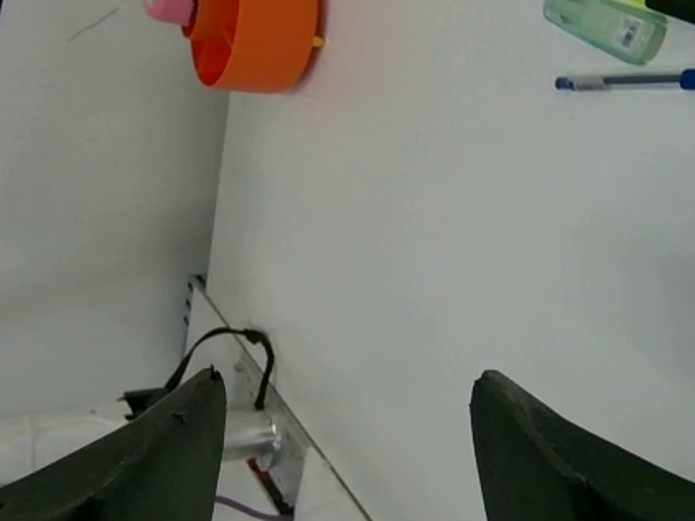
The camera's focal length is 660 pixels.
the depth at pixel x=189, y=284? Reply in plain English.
Maybe 104.8 cm.

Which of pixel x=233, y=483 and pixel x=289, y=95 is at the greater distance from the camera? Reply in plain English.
I'd go with pixel x=233, y=483.

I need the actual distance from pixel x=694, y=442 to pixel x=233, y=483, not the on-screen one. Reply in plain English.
It comes to 67.2 cm.

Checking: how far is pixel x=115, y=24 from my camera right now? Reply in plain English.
About 85.9 cm from the camera.

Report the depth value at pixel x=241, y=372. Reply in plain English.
Approximately 83.4 cm.

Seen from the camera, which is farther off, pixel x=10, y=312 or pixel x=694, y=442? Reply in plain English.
My answer is pixel x=10, y=312.

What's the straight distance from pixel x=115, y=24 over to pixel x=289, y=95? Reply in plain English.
Just about 29.9 cm.

